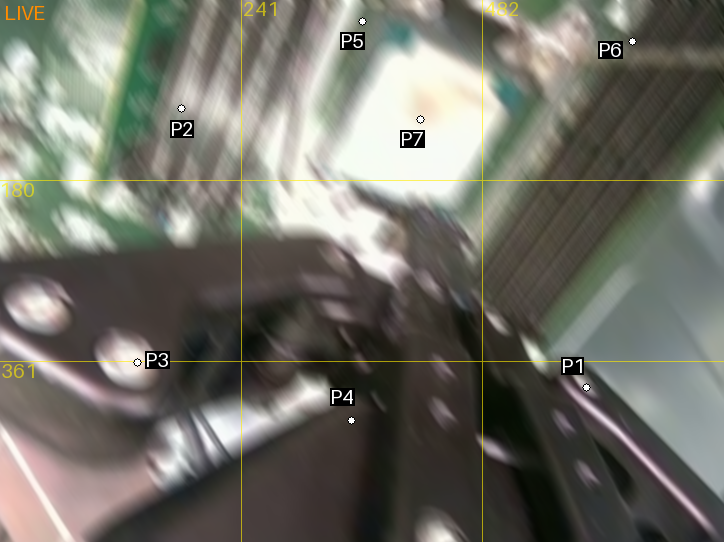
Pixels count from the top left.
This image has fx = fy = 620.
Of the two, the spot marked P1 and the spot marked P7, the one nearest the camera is the spot marked P1.
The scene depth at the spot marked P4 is 8.1 centimetres.
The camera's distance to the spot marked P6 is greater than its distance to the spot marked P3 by 11.6 centimetres.
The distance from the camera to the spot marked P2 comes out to 19.9 centimetres.
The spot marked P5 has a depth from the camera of 18.5 centimetres.
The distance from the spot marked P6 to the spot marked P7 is 6.8 centimetres.
